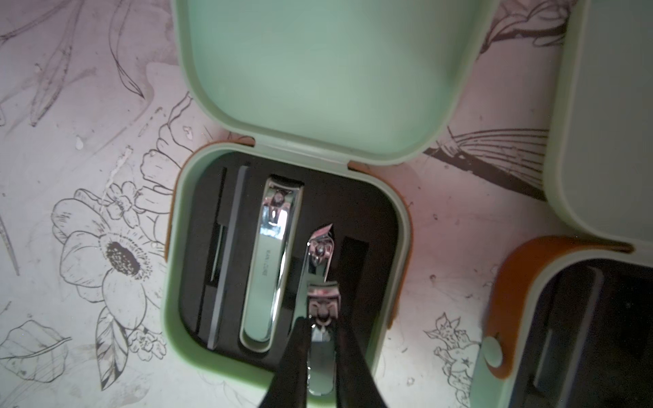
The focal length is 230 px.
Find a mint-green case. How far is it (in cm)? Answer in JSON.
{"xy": [336, 80], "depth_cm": 8.8}
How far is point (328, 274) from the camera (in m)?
0.110
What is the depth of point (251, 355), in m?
0.117
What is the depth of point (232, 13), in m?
0.083
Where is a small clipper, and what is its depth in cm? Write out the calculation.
Pixel: (282, 194)
Opposite edges: (254, 351), (284, 180)
Apparent span = √((284 - 254)² + (351 - 180)²) = 174 px
Physical span ≈ 8.3 cm
Depth = focal length × physical span / apparent span = 230 × 8.3 / 174 = 11.0 cm
